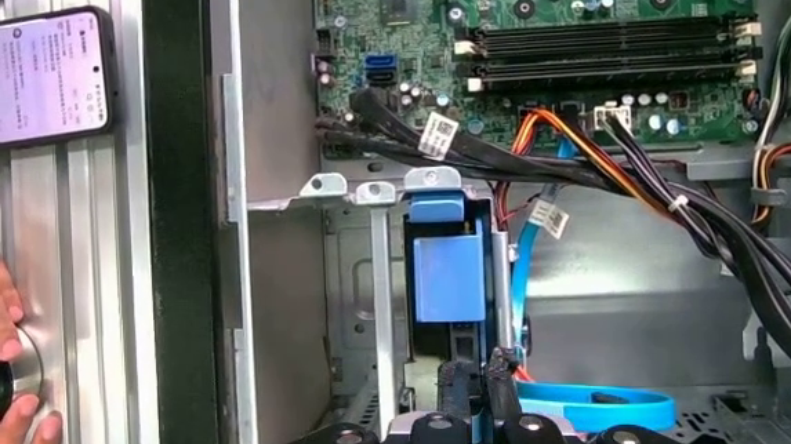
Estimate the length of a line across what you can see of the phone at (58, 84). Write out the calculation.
Physical span ~ 7.9 cm
Edges: (58, 11), (58, 138)
Apparent span = 138 - 11 = 127 px
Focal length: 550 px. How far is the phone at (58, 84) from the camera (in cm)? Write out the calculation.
Depth = focal length * physical span / apparent span = 550 * 7.9 / 127 = 34.2 cm
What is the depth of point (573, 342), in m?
0.319
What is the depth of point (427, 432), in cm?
11.0
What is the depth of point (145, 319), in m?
0.343
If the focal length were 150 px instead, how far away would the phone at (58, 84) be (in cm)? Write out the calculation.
Depth = focal length * physical span / apparent span = 150 * 7.9 / 127 = 9.3 cm
